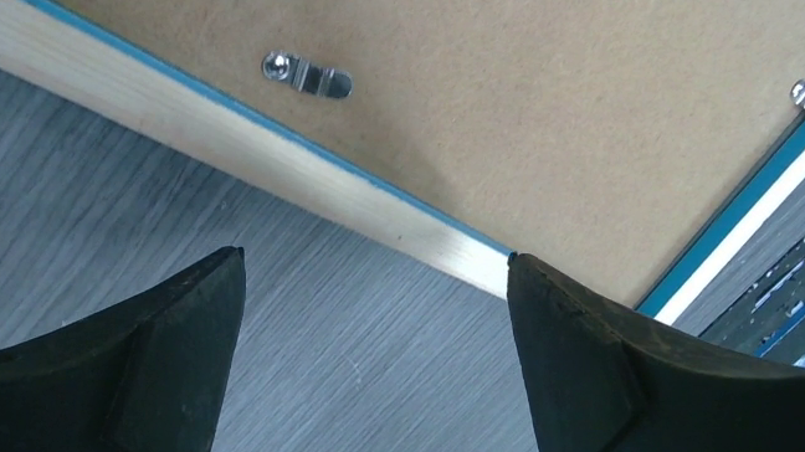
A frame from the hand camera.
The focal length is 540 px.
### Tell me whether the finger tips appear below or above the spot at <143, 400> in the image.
above

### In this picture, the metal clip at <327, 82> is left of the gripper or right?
left

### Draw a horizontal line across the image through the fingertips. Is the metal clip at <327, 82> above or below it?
above

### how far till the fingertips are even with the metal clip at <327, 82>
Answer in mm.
30

